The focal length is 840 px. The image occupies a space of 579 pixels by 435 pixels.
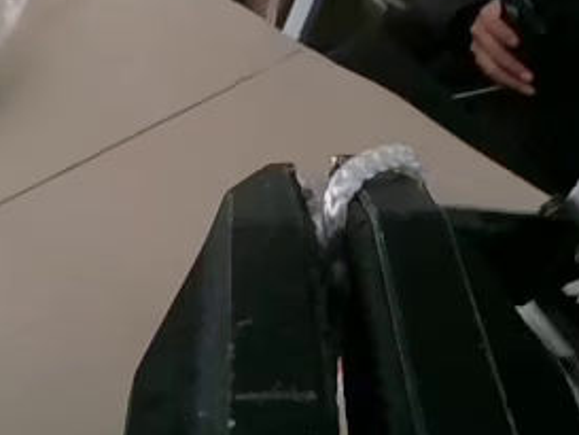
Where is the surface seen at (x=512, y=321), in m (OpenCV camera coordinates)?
(0.018, 0.008, 0.070)

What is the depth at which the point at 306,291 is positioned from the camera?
7.1 cm

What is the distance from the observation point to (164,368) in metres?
0.068

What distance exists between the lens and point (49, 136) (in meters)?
0.415

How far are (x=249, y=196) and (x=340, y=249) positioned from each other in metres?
0.011

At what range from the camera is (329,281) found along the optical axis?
0.078 m

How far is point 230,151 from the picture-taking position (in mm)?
486

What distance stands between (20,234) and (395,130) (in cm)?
34.5

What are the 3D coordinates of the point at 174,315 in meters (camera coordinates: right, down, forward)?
(-0.010, 0.008, 0.074)

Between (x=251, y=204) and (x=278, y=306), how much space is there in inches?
0.66

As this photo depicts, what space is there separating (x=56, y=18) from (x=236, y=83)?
12.7cm

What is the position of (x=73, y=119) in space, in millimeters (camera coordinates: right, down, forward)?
(-115, -52, 437)

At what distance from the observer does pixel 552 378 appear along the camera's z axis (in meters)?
0.066

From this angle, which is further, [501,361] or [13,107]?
[13,107]

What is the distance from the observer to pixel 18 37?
472 mm

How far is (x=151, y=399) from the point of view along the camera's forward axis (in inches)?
2.60

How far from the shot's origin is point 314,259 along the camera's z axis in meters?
0.075

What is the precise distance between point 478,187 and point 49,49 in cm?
31.9
